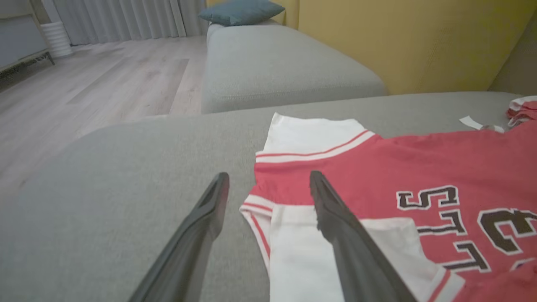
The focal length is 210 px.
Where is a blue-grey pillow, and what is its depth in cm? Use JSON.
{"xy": [233, 13], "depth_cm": 135.4}
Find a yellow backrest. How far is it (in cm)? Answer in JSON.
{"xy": [435, 44], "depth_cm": 51.1}
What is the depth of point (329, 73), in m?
0.602
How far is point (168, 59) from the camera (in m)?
2.075
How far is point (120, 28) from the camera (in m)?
2.870
